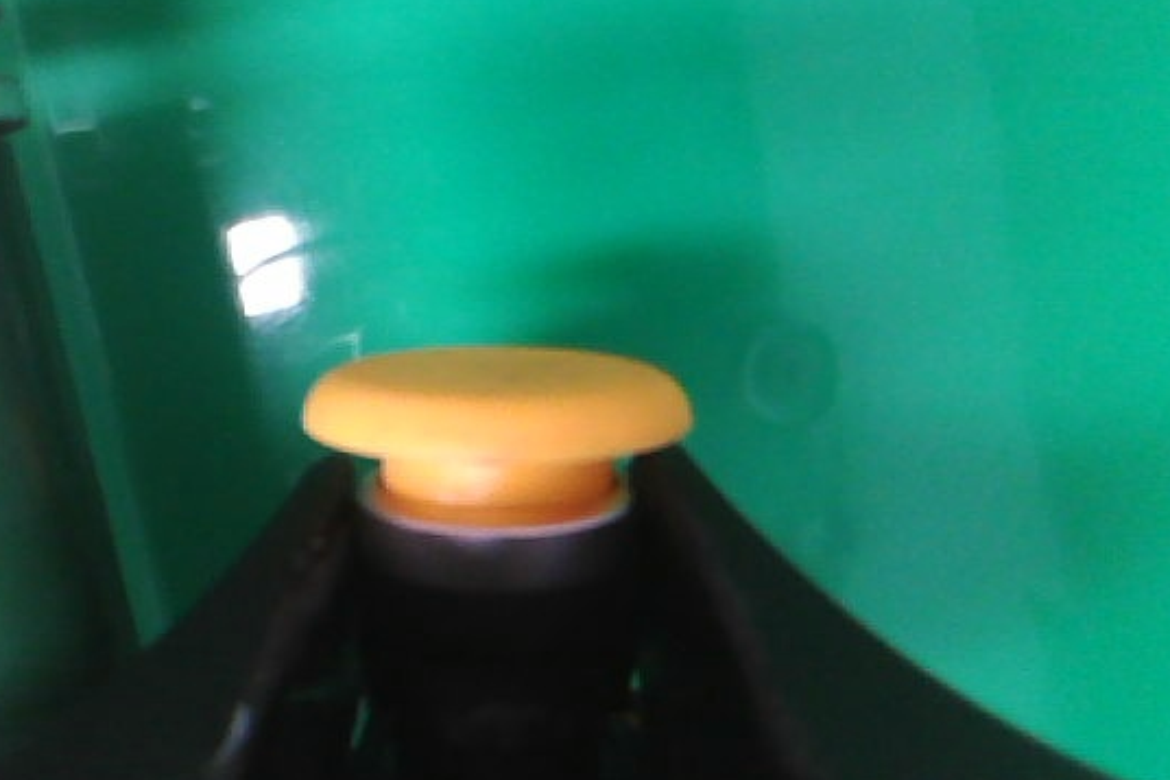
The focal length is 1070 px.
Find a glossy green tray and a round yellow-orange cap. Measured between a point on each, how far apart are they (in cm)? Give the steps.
Glossy green tray: pixel (758, 68), depth ≈ 17.5 cm
Round yellow-orange cap: pixel (485, 435), depth ≈ 9.1 cm
Offset across the image ≈ 6.2 cm
Depth offset = 17.5 - 9.1 = 8.4 cm
Distance = √(offset across the image² + depth offset²) = √(6.2² + 8.4²) = 10.4 cm
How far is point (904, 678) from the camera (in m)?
0.072
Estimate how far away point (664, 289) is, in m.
0.174
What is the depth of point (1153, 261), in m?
0.180
